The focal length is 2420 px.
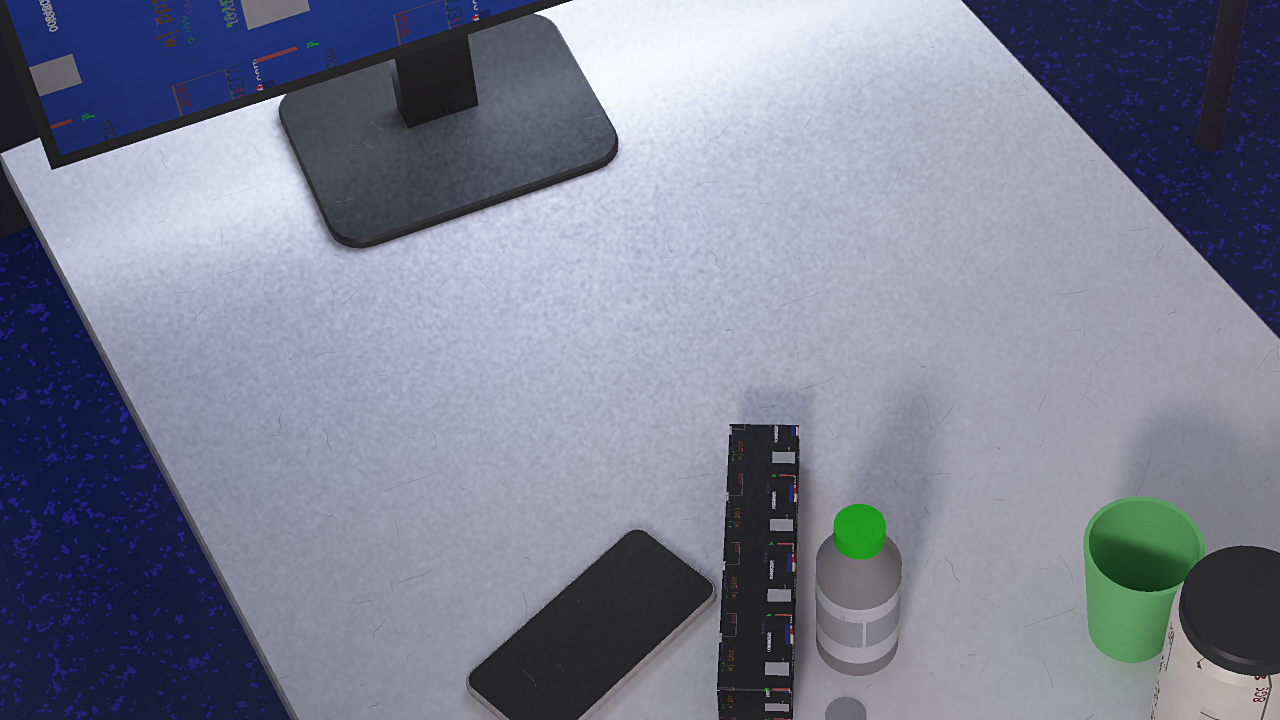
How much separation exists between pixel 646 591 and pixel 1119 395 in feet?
1.130

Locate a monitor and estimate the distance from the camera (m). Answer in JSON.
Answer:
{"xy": [342, 132], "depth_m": 1.771}

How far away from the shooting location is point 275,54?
165.3 centimetres

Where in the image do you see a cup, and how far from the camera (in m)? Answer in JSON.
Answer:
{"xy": [1137, 561], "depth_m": 1.471}

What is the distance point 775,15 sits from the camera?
1834 millimetres

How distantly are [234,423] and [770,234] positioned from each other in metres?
0.393

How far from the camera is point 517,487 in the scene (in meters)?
1.577

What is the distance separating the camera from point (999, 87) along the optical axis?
5.819 ft

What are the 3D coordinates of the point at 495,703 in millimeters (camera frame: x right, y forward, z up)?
(-88, 1469, -208)

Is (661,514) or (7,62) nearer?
(661,514)

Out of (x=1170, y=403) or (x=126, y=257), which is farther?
(x=126, y=257)

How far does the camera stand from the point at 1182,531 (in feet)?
4.694

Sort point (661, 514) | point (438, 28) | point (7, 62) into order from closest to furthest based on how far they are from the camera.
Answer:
1. point (661, 514)
2. point (438, 28)
3. point (7, 62)

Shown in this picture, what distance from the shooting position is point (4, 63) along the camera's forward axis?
8.463 ft

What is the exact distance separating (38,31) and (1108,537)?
0.748 meters

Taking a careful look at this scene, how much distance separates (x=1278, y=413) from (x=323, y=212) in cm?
67.2

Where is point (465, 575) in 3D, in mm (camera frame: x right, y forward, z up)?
(-111, 1537, -137)

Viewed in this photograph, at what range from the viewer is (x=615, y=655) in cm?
148.5

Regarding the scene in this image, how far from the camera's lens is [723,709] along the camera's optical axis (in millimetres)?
1448
